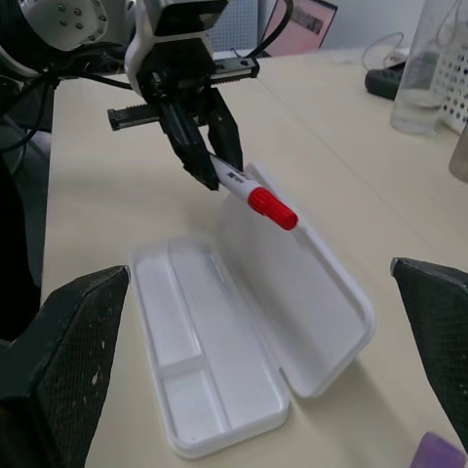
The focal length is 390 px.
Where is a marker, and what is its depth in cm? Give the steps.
Location: (246, 189)
Edges: (216, 170), (297, 224)
Size in the image = √((297 − 216)² + (224 − 170)²) = 97 px
Physical size ≈ 6.4 cm
Distance = focal length × physical size ÷ size in the image = 390 × 6.4 ÷ 97 = 25.7 cm
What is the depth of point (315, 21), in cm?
109.7
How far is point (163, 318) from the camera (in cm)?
32.7
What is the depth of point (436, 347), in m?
0.082
